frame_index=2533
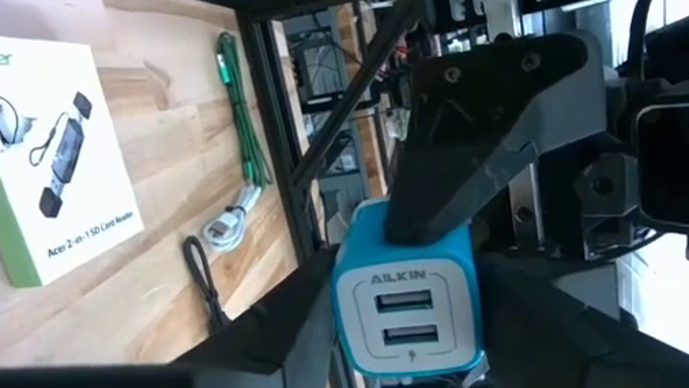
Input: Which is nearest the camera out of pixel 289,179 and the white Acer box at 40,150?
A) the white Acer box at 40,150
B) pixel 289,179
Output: A
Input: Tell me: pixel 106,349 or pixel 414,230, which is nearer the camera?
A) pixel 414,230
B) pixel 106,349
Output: A
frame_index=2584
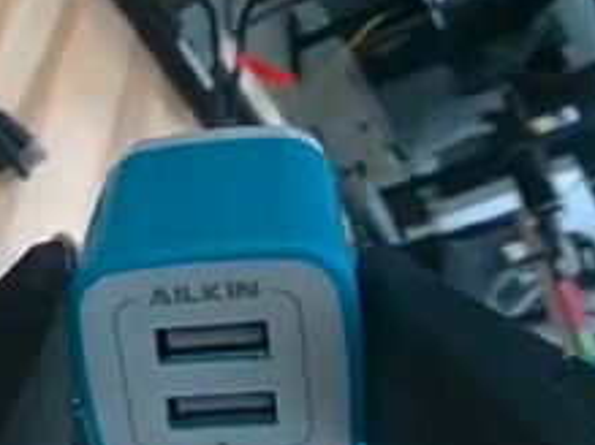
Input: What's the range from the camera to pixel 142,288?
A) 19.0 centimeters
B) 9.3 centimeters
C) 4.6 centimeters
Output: B
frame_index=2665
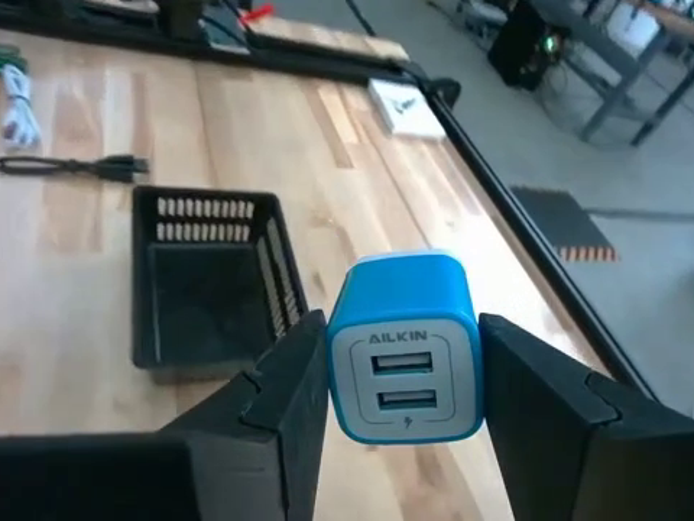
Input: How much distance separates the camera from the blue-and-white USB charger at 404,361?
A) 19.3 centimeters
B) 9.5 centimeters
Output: B
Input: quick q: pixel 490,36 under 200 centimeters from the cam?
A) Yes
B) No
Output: B
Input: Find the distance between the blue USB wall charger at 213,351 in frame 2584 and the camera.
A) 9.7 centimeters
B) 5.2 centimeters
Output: A
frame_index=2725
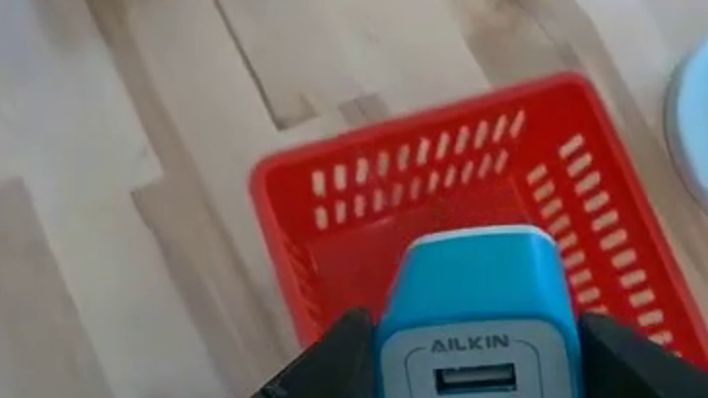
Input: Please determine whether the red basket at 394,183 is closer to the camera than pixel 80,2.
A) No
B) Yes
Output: B
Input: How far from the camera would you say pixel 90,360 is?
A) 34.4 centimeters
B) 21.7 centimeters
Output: B
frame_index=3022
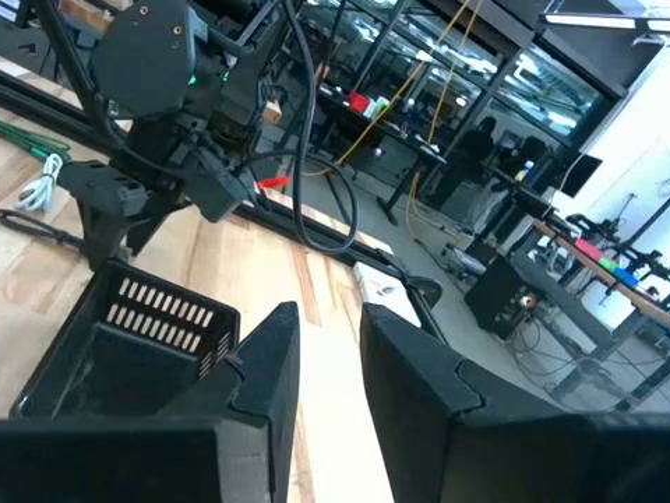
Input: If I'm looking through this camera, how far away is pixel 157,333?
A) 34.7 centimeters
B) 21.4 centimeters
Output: A
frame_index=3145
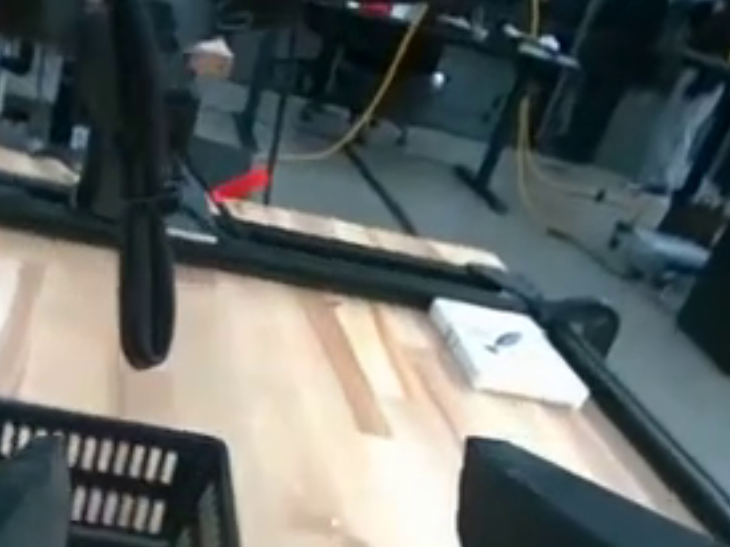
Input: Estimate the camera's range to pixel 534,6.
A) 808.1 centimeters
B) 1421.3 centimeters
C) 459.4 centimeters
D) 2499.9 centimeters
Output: C
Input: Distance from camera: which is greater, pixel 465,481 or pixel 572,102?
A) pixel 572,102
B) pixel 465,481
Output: A
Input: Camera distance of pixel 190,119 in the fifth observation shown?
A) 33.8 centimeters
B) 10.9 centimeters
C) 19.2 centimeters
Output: A
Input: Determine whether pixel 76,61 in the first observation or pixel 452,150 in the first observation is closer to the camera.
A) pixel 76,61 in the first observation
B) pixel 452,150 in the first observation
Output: B
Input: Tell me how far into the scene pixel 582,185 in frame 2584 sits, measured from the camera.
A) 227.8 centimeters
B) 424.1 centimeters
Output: B
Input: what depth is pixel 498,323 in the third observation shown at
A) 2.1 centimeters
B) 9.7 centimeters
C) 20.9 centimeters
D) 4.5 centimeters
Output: B
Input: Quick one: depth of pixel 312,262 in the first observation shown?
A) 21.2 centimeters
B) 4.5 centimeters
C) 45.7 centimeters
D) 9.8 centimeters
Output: D
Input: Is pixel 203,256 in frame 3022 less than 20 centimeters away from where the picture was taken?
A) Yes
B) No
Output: B
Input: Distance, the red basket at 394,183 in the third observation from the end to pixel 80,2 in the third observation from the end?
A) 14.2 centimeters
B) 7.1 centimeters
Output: A
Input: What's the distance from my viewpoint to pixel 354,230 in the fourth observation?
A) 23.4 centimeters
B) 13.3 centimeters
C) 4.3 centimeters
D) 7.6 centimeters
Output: A
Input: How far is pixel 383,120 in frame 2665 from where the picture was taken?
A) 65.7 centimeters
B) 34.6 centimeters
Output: A
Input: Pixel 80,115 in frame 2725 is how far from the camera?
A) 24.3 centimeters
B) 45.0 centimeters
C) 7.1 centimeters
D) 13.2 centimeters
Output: A
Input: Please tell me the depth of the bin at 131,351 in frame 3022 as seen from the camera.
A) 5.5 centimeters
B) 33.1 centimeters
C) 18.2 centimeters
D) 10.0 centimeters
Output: B
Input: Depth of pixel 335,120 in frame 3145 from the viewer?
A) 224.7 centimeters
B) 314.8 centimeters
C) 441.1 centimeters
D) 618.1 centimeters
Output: C
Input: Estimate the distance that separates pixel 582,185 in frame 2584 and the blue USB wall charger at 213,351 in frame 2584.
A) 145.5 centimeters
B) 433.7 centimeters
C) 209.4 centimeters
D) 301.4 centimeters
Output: B
